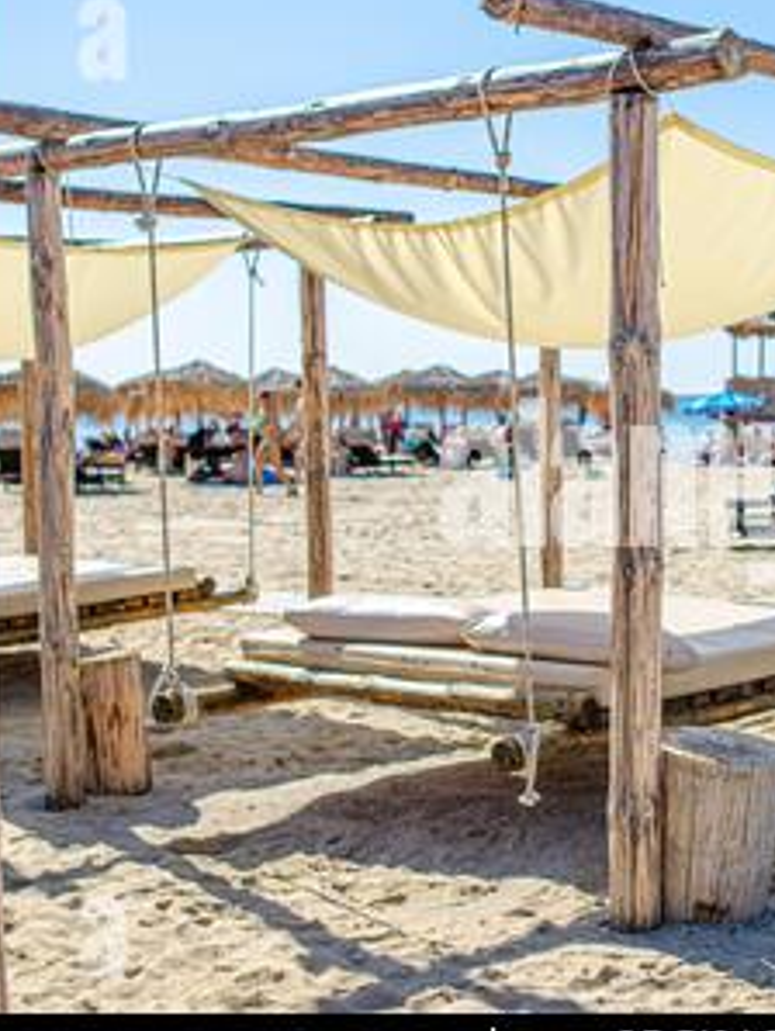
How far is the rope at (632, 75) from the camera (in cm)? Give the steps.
Opposite edges: (646, 43), (647, 97)
Actual size ≈ 13.5 cm
Size in pixels = √((647 − 646)² + (97 − 43)²) = 54 px
Focal length ≈ 1620 px
Depth = focal length × actual size ÷ size in pixels = 1620 × 13.5 ÷ 54 = 405.0 cm
